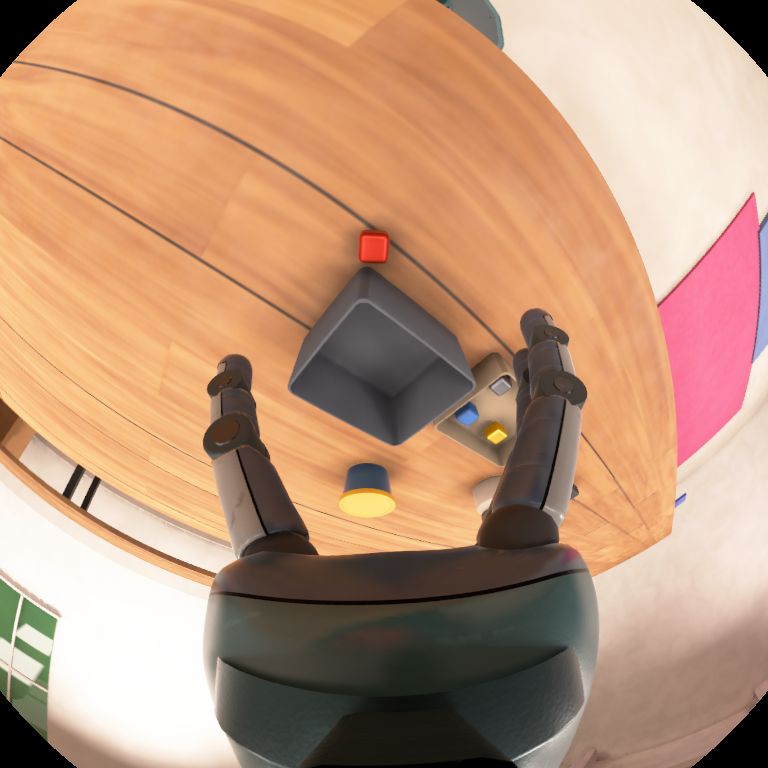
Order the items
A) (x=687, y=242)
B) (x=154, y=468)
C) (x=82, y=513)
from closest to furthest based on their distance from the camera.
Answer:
(x=154, y=468), (x=687, y=242), (x=82, y=513)

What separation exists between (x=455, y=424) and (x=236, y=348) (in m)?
0.32

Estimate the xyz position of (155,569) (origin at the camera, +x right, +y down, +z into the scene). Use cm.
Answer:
(-246.7, 200.3, 207.1)

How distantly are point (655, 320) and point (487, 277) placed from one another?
307mm

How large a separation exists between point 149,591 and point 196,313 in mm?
3550

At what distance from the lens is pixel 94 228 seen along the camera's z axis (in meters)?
0.20

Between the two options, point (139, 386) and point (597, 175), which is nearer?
point (597, 175)

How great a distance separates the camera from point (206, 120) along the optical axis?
0.534ft

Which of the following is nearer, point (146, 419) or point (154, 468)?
point (146, 419)

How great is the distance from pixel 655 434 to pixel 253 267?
0.88 metres

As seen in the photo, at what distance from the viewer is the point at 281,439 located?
1.466 feet

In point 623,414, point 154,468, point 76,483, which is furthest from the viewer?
point 76,483

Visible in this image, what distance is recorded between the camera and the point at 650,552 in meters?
2.89

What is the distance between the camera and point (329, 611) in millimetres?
30

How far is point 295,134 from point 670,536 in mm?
6035

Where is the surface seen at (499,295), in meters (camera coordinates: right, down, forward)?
(0.127, -0.098, 0.300)

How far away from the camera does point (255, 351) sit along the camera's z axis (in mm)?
339

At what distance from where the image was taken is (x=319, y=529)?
689mm

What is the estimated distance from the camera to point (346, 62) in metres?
0.14

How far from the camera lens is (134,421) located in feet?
1.38

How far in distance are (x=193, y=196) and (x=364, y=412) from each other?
0.30 meters

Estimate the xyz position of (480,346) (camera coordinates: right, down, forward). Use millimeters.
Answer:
(117, -45, 344)

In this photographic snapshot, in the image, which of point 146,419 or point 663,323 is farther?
point 663,323
